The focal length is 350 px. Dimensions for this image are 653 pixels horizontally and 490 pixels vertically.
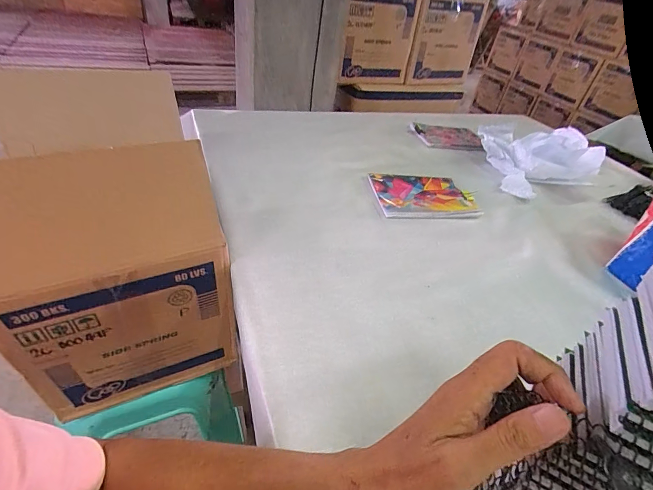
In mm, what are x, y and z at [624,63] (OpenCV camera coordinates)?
(1267, -772, 1507)

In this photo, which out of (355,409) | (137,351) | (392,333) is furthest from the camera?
(137,351)

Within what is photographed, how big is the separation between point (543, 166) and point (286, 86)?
2.308ft

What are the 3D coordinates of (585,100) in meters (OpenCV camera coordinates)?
(1.206, -0.669, 1.647)

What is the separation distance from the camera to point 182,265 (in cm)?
46.3

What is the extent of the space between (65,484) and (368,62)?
44.29 inches

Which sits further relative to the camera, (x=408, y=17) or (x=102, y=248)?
(x=408, y=17)

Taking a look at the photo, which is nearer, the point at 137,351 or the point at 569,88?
the point at 137,351

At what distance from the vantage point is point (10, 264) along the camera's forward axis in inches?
14.87

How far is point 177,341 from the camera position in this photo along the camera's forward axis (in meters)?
0.56

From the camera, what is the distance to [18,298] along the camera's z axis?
0.38m

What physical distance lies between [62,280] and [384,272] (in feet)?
1.35

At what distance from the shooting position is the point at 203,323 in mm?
559

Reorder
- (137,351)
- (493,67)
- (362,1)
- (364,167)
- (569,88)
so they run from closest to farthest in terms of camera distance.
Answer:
(137,351) < (364,167) < (362,1) < (569,88) < (493,67)

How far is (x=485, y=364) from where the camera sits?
0.711 ft

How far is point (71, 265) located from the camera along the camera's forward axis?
0.41m

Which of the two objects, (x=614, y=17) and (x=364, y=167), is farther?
(x=614, y=17)

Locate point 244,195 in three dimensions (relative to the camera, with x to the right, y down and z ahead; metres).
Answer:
(-0.146, -0.087, 0.627)

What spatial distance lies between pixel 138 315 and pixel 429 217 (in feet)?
1.66

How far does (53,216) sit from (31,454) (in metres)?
0.26

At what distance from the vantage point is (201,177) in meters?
0.45

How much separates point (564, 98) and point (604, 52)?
0.755 ft

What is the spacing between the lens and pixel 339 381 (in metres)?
0.40
